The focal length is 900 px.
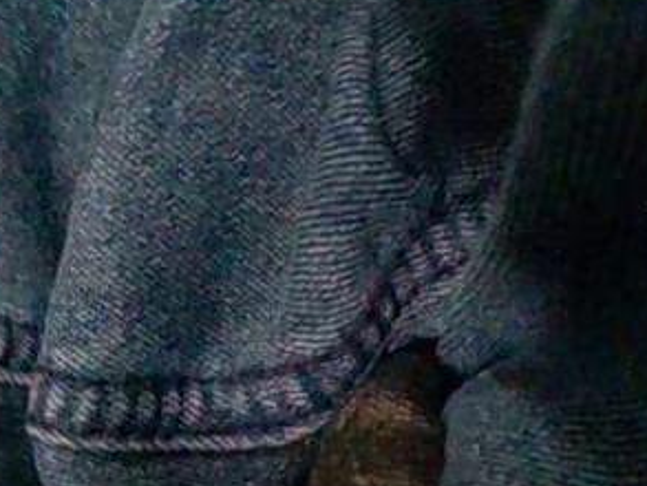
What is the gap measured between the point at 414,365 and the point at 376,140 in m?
0.021

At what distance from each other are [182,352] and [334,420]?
1.7 centimetres

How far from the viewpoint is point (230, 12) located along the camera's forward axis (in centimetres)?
8.3

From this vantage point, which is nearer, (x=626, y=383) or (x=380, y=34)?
(x=626, y=383)

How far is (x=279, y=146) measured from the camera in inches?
3.43

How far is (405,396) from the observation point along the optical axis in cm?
7.6

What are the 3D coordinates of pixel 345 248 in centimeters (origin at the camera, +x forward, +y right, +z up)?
(8.8, 0.2, -0.1)

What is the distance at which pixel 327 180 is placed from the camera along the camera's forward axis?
8.7 centimetres

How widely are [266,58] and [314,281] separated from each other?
0.070 feet

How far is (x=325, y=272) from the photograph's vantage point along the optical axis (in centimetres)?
8.9

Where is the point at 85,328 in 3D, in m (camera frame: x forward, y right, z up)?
(0.087, -0.023, -0.008)

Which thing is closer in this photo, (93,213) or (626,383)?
(626,383)

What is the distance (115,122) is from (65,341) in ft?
0.070

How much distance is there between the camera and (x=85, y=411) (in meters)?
0.087

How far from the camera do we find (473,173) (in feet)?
0.268

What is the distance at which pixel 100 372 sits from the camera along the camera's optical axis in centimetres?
8.8

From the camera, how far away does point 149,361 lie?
8.9cm

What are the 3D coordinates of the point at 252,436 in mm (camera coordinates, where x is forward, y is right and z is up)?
(90, -7, -20)

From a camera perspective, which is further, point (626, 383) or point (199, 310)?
point (199, 310)
